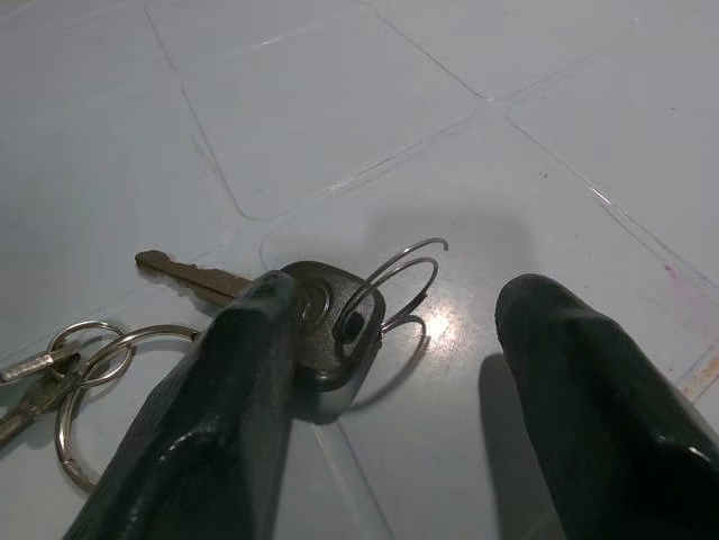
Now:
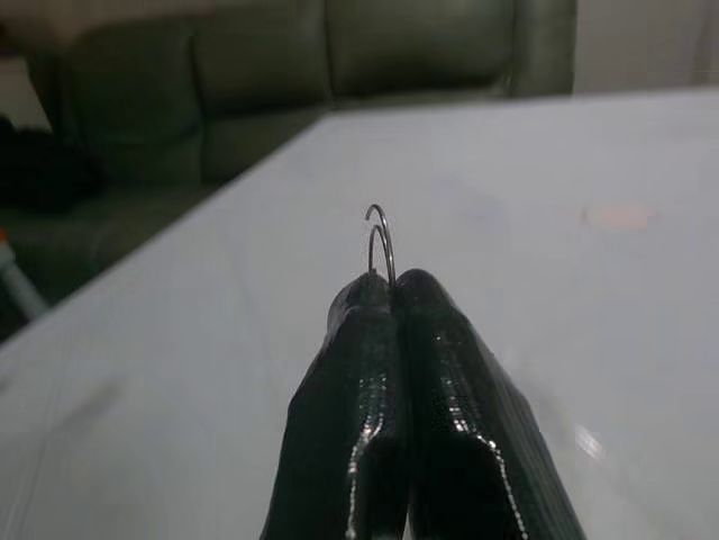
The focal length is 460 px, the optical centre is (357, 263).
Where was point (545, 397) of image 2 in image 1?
[581, 153]
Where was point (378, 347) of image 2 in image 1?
on the gripper
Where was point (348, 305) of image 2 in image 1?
on the gripper
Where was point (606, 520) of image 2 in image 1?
[659, 271]
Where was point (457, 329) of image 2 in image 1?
on the gripper
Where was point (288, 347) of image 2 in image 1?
[252, 103]
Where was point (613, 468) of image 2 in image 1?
[667, 222]
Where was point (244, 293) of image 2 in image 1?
[189, 46]
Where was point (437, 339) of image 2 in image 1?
on the gripper
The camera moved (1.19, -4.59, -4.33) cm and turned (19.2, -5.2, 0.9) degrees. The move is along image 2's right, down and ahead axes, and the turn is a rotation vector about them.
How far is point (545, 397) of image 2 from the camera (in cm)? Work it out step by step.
Same point in image 1: (581, 153)
Lens distortion: small
With the camera's turn undone = (581, 153) rotated by (-19.2, 5.2, -0.9) degrees = (628, 304)
Parallax in y = 304 - 397 = -93 px
Pixels from centre = 304 - 263 = 41 px
Depth = (focal length * move down - pixels from centre * move ahead) / parallax = (460 * (-4.59) - 41 * (-4.33)) / (-93) = (-2111.4 - (-177.53)) / (-93) = -1933.87 / (-93) = 20.8 cm
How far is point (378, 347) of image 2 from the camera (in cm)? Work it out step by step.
Same point in image 1: it moves with the camera, so can't triangulate
Depth ≈ 6.7 cm
